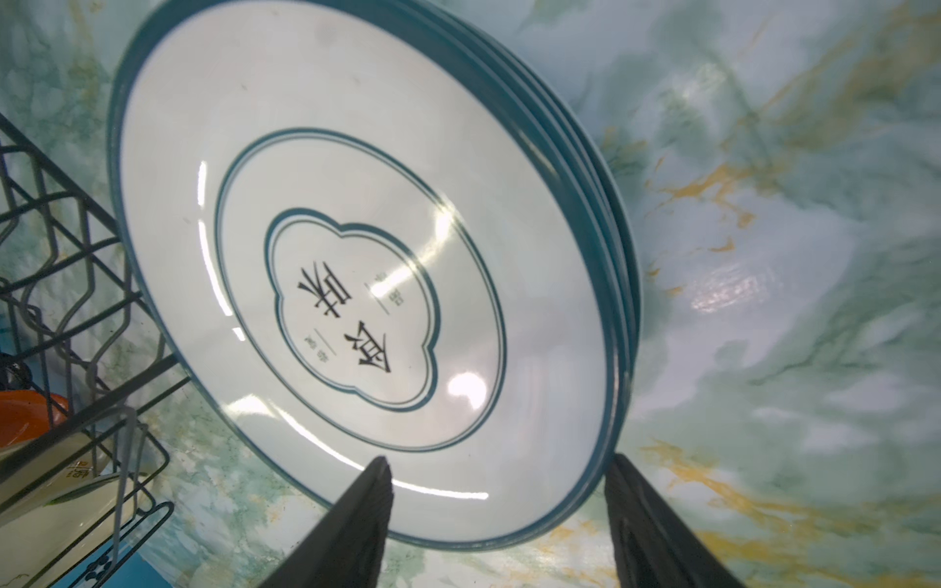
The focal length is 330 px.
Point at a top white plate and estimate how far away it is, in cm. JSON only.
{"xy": [364, 233], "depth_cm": 9.9}
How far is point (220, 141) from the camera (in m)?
0.098
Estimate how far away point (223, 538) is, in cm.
36.5
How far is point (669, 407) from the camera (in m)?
0.124
